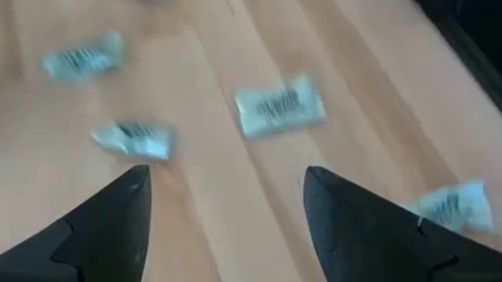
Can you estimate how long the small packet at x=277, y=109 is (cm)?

5.8 cm

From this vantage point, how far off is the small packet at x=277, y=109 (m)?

0.278 m

